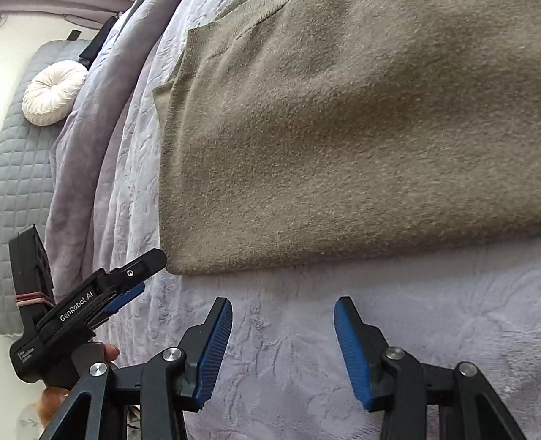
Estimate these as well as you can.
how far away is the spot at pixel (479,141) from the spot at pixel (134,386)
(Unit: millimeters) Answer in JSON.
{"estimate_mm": 158}
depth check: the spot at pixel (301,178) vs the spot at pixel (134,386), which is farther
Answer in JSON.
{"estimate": "spot at pixel (301,178)"}
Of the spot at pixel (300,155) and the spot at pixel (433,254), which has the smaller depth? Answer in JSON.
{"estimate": "spot at pixel (433,254)"}
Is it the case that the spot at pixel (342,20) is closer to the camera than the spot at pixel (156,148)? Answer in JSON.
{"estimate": true}
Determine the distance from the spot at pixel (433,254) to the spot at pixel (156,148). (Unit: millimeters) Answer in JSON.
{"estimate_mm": 293}
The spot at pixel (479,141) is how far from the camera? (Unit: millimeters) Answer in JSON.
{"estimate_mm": 79}
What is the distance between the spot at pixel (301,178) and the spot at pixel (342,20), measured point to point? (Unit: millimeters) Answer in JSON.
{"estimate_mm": 108}
